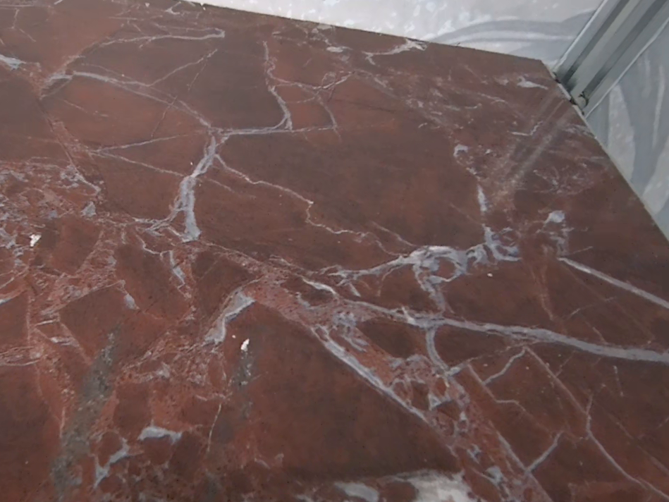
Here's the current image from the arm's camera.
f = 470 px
Input: Estimate the camera's range to the surface at column 435, row 72. I need it in inches. No need to be exact.
Output: ~15 inches
Input: Please tell me the depth of the surface at column 72, row 112 as seen from the camera. I need it in inches. No need to be exact.
Output: ~9 inches
Input: Compute the depth of the surface at column 553, row 297 in camera coordinates. I need it in inches. No need to be exact.
Output: ~11 inches
Input: Quick one: depth of the surface at column 469, row 3 in inches? No need to be exact.
Output: ~18 inches
